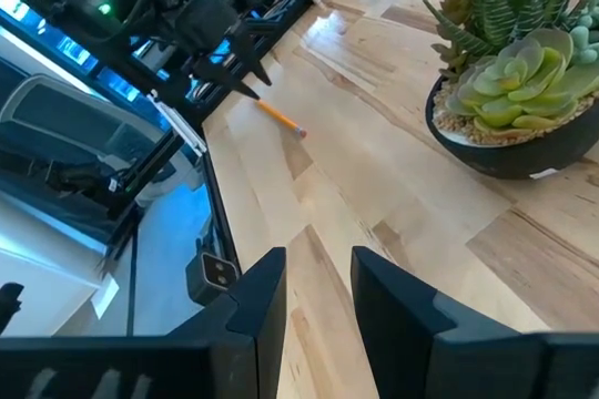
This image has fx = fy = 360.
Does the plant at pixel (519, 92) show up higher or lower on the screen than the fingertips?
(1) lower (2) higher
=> 2
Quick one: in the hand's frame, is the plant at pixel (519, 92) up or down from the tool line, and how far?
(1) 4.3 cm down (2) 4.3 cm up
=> 2
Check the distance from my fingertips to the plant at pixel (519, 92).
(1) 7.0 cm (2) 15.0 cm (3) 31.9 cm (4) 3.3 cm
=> 2
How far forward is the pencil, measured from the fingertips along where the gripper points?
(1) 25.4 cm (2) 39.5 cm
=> 2
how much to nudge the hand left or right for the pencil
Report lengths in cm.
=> 1.5 cm to the left.
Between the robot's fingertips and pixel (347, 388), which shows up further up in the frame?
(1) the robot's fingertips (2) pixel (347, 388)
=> 1
